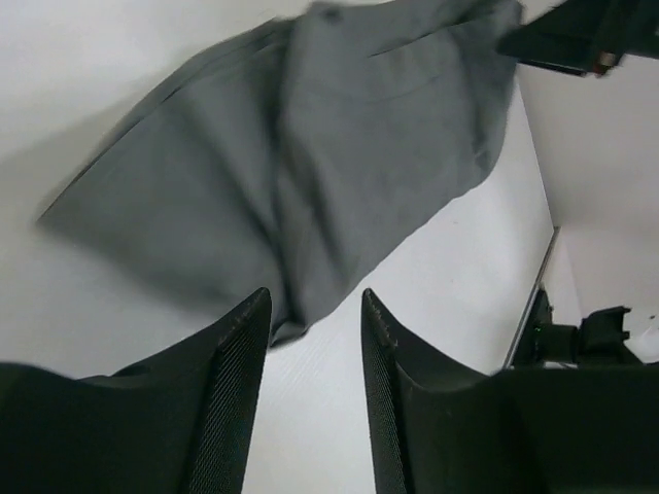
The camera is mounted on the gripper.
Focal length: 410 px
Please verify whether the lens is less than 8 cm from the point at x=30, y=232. no
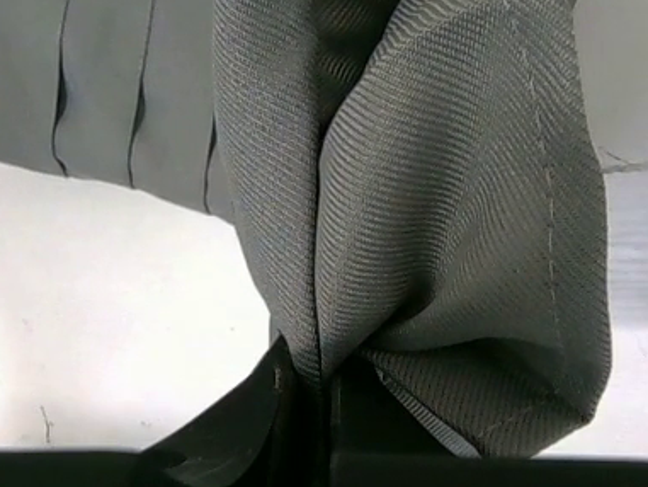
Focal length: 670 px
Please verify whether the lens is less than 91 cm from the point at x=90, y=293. yes
